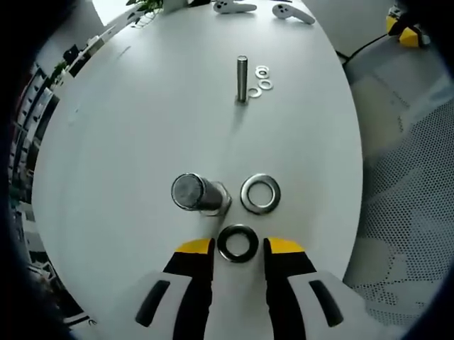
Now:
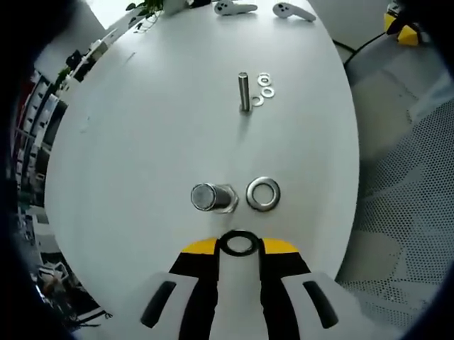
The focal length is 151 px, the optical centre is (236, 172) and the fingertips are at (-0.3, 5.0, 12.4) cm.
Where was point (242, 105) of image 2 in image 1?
[238, 95]
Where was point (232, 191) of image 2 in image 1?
[224, 190]
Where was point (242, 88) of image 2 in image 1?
[240, 73]
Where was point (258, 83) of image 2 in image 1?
[256, 75]
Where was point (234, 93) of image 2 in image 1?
[229, 85]
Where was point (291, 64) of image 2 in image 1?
[289, 60]
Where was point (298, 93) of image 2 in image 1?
[297, 87]
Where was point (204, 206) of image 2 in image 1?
[189, 203]
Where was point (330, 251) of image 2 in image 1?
[334, 255]
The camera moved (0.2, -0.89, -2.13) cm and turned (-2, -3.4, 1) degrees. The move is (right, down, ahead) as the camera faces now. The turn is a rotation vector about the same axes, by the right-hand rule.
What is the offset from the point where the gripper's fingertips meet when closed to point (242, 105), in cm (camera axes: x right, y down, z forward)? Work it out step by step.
Same point in image 1: (238, 95)
Lens distortion: too large to triangulate
Depth ≈ 16.8 cm
Right of the camera ≈ 0.7 cm
Down from the camera ≈ -8.0 cm
From the fingertips = (right, down, depth) - fingertips = (0.7, -8.0, 16.8) - (-0.3, 5.0, 12.4) = (1.0, -13.0, 4.4) cm
Between the fingers? no
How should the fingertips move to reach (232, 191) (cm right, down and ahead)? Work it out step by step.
Same point in image 1: (224, 190)
Lens distortion: small
Without the rotation = (224, 190) rotated by (2, 3.4, -1) degrees = (233, 185)
Parallax in y = 185 - 191 = -6 px, too small to triangulate
Depth ≈ 15.9 cm
Right of the camera = (x - centre x) × depth / focal length = (232 - 236) × 15.9 / 151 = -0.4 cm
Down from the camera = (y - centre y) × depth / focal length = (191 - 172) × 15.9 / 151 = 2.0 cm
From the fingertips = (right, down, depth) - fingertips = (-0.4, 2.0, 15.9) - (-0.3, 5.0, 12.4) = (-0.1, -3.0, 3.5) cm
Between the fingers? no
